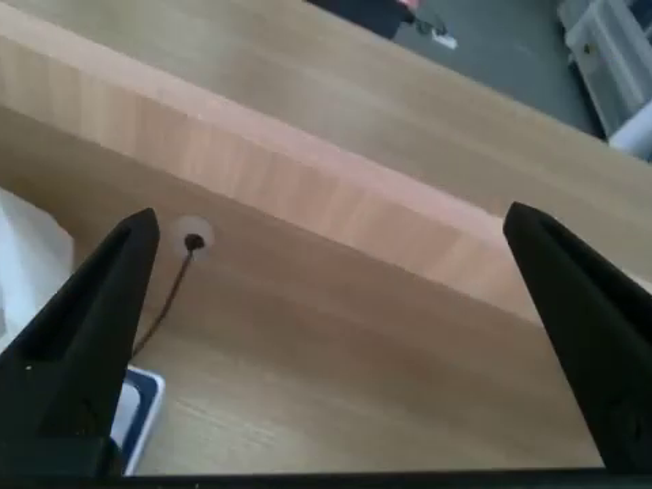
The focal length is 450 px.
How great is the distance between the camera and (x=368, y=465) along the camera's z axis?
0.410 meters

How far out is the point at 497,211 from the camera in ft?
0.792

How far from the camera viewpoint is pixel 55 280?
36.7 centimetres

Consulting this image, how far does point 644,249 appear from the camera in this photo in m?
0.279

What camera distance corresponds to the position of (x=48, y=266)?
36.9cm

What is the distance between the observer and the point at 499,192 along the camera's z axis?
247 millimetres

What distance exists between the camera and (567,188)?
0.284 m

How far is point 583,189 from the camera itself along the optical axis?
0.293 meters

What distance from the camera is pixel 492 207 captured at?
242 mm
